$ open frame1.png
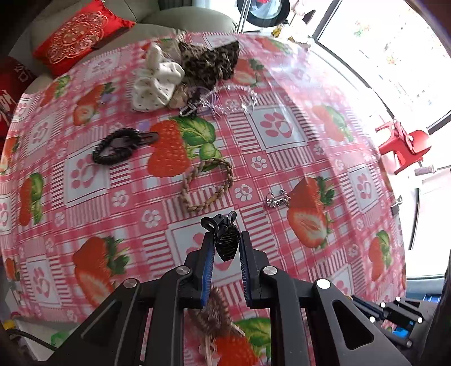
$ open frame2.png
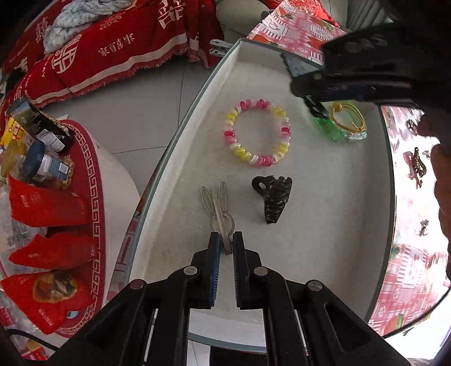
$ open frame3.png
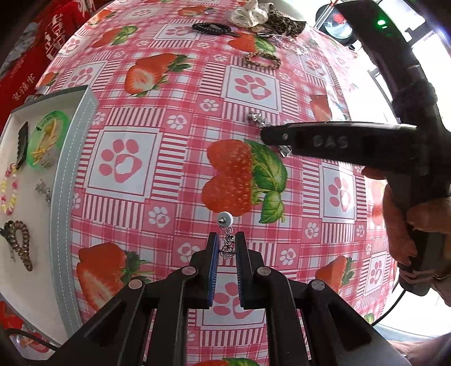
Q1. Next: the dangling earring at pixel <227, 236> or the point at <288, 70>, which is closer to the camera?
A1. dangling earring at pixel <227, 236>

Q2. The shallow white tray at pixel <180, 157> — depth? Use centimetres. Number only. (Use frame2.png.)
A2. 12.9

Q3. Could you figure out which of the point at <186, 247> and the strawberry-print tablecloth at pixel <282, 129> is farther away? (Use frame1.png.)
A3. strawberry-print tablecloth at pixel <282, 129>

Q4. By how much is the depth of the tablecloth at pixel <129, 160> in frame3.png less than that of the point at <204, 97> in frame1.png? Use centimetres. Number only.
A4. 5.2

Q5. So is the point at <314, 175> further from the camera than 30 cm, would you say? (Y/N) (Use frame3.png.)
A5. N

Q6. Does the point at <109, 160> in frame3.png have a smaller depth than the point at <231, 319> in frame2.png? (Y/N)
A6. N

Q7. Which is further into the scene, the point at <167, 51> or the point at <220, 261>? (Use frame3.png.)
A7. point at <167, 51>

